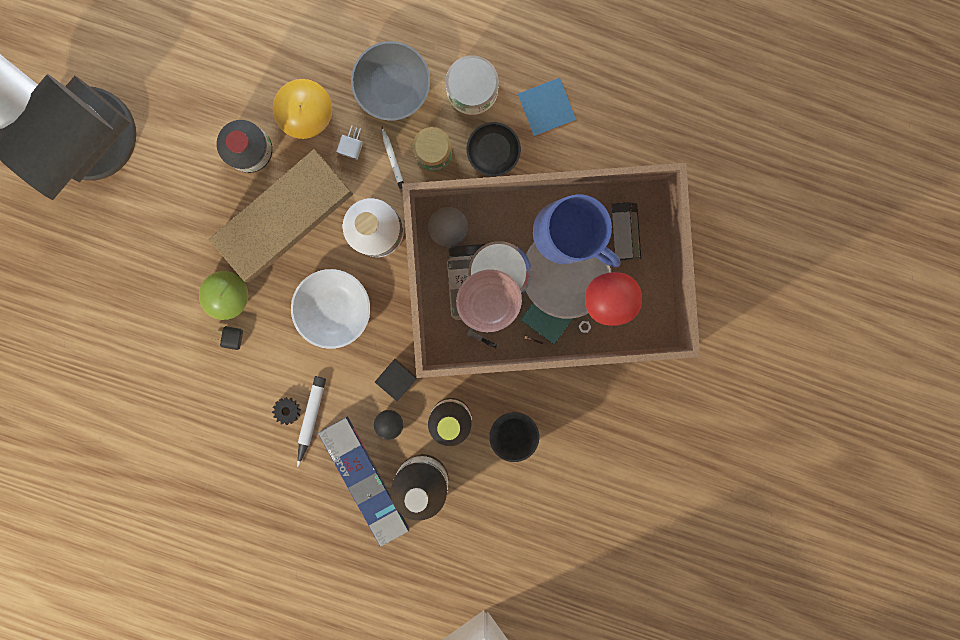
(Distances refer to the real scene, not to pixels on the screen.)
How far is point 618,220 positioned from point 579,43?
27.3 cm

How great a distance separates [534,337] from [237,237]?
44.9cm

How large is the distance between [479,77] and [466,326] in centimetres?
36.3

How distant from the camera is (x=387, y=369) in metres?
2.94

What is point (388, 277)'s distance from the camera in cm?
298.4

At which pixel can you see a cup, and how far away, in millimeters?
(514, 437), 2983 millimeters

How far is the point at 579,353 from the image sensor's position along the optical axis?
298.3cm

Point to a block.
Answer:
[396,380]

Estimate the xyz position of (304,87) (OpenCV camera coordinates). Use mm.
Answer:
(-247, -327, 2912)

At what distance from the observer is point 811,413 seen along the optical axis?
9.800 feet

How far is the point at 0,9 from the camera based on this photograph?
2.98 m

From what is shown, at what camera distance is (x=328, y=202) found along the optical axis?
2901 millimetres

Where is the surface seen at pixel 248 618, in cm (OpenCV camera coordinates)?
(-33.4, 43.1, 298.9)

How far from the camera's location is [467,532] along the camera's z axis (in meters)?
2.99

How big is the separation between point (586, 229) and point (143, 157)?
0.65 metres

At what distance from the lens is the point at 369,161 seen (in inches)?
117.42
